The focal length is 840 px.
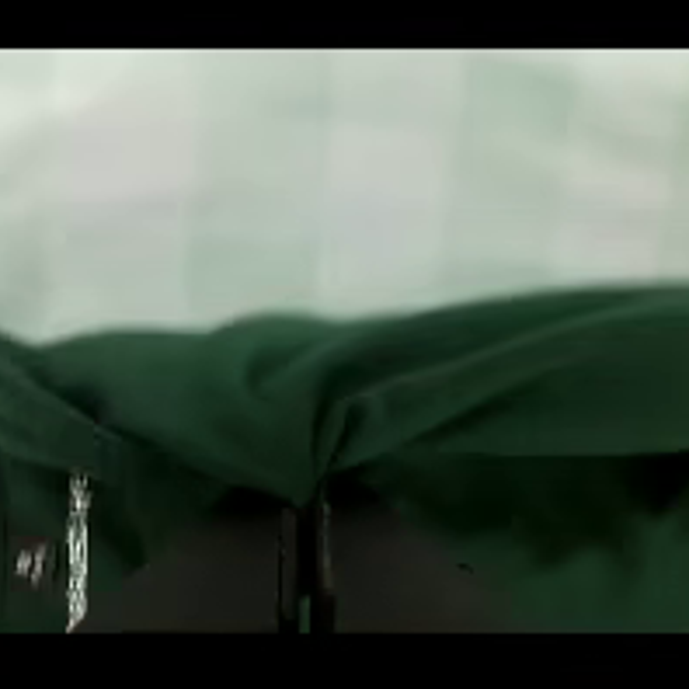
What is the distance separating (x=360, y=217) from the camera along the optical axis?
0.812 ft

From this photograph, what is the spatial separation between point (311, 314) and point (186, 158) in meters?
0.058

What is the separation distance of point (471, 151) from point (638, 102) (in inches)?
2.19

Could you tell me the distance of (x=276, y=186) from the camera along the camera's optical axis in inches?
9.44

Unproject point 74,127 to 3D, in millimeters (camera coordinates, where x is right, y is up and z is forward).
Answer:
(-72, 58, 223)

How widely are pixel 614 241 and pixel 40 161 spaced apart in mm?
174

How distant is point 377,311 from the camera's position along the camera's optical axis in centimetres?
25.4

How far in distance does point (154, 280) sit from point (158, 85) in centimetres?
5.3

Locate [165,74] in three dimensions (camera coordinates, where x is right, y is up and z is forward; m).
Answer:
(-0.048, 0.073, 0.226)

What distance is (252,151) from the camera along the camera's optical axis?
236 millimetres

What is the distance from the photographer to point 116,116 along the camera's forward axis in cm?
22.5

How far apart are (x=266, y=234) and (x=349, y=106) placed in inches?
1.72

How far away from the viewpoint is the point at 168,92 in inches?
8.93

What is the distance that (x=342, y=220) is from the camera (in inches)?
9.70

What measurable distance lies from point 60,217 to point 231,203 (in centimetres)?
4.7

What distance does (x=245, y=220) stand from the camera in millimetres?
240

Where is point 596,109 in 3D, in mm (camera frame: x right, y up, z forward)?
(77, 71, 257)

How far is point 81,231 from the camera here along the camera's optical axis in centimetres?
22.9
